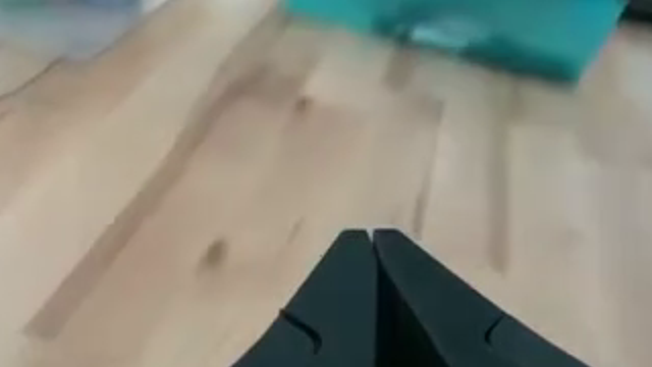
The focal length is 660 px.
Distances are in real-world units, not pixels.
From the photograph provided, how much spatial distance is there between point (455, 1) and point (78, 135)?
0.29 meters

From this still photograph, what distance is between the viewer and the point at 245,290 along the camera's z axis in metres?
0.27

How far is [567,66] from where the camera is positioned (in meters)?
0.49

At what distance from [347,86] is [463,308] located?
0.36 m

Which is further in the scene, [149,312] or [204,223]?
[204,223]

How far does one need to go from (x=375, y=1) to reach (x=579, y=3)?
0.15 meters

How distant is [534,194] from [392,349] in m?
0.30

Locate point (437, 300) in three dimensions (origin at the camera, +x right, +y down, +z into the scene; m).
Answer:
(0.013, 0.014, 0.080)

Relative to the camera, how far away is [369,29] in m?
0.51

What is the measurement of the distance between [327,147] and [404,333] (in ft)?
0.96

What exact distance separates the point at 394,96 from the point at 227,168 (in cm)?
14.3

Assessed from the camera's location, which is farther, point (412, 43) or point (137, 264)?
point (412, 43)

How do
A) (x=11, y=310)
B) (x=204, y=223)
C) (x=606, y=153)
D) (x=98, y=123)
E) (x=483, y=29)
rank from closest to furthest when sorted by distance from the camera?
(x=11, y=310) < (x=204, y=223) < (x=98, y=123) < (x=606, y=153) < (x=483, y=29)

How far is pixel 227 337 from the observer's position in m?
0.25

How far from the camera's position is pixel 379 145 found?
1.252 ft

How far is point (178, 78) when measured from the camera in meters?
0.40

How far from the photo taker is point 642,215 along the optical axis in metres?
0.37

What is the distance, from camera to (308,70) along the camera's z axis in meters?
0.44

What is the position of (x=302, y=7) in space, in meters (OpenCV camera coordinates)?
(-0.019, -0.139, 0.511)

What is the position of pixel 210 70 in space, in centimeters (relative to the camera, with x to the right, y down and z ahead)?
(-7.3, -7.2, 41.4)

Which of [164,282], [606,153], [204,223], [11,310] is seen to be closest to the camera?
[11,310]

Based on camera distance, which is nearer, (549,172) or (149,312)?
(149,312)

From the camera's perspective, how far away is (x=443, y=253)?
31.5 centimetres
